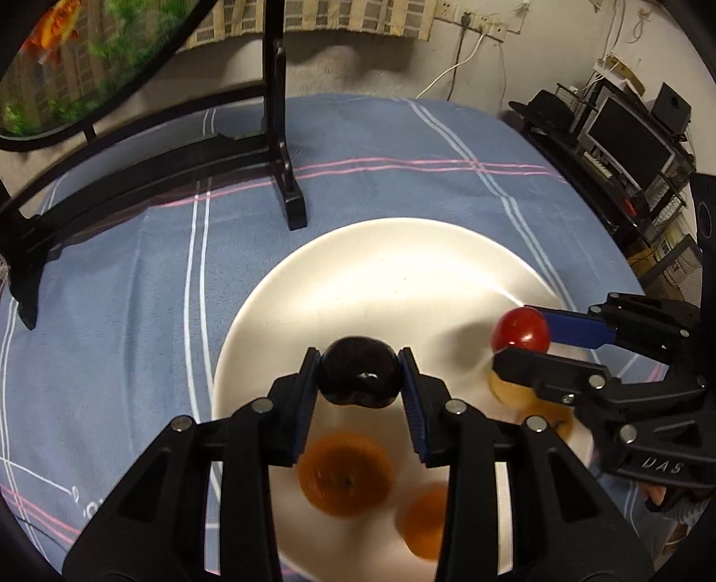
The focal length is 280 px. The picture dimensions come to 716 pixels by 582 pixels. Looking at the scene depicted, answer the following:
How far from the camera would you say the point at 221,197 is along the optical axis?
0.24 metres

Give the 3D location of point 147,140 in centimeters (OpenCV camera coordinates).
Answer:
(-30.9, -21.2, 27.4)

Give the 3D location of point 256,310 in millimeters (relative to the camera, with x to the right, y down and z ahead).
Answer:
(-57, 15, 148)

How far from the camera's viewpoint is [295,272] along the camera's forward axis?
166 mm

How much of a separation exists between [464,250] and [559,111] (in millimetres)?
1059

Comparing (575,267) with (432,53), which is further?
(432,53)

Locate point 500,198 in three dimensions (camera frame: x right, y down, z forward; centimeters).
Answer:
(15.7, -9.5, 26.4)

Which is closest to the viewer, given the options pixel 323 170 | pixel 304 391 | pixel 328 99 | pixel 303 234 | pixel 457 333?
pixel 304 391

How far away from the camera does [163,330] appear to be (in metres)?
0.16

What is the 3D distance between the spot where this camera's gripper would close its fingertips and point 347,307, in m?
0.06

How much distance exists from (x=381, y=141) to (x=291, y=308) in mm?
236

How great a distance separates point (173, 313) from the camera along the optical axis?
16.9 centimetres

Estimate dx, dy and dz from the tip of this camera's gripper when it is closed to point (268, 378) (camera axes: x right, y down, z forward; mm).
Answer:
(-51, 19, 15)

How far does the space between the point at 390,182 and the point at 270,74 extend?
0.499 feet

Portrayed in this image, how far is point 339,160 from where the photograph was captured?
270 millimetres

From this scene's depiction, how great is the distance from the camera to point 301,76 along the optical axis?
669mm

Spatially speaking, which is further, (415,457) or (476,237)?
(476,237)

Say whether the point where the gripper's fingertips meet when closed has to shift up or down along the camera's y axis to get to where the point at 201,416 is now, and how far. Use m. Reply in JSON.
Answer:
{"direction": "down", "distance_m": 0.048}

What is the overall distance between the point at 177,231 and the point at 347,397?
0.706 feet

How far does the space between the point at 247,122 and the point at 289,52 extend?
0.55 metres

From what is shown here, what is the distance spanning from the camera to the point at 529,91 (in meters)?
0.82

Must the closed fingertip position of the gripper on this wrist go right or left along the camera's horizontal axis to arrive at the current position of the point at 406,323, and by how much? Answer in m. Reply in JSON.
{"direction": "right", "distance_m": 0.033}

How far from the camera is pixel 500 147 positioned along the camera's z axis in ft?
1.09

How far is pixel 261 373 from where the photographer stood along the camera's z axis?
14.3cm

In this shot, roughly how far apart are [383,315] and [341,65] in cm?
86.8

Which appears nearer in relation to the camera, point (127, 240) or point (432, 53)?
point (127, 240)

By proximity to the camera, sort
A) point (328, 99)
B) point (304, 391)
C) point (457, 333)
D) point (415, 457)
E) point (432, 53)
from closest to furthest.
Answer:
point (304, 391) < point (415, 457) < point (457, 333) < point (328, 99) < point (432, 53)
